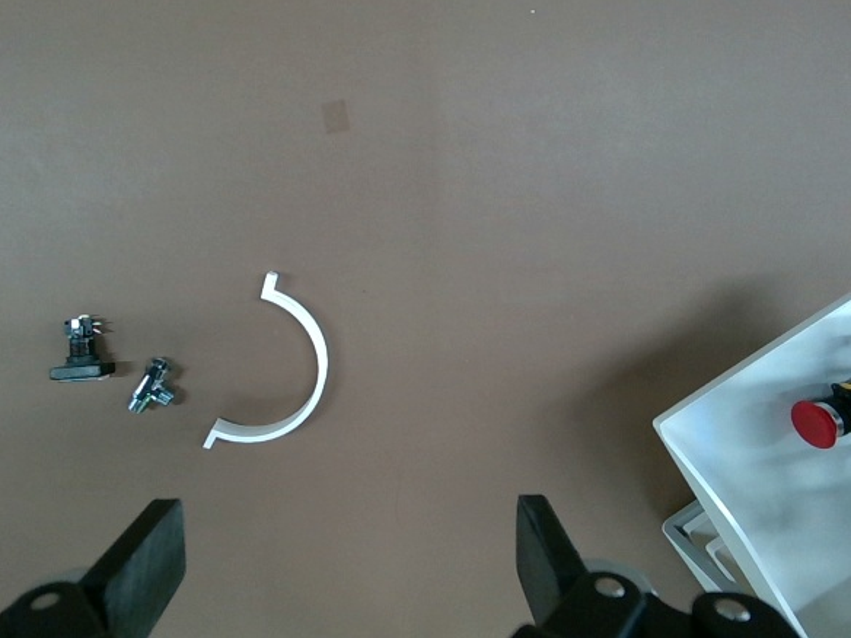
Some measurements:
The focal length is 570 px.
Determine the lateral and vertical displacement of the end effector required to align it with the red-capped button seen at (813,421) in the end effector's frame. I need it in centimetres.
right: 34.3 centimetres; down: 6.0 centimetres
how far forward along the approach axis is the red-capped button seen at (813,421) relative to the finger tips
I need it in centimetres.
27.2 centimetres
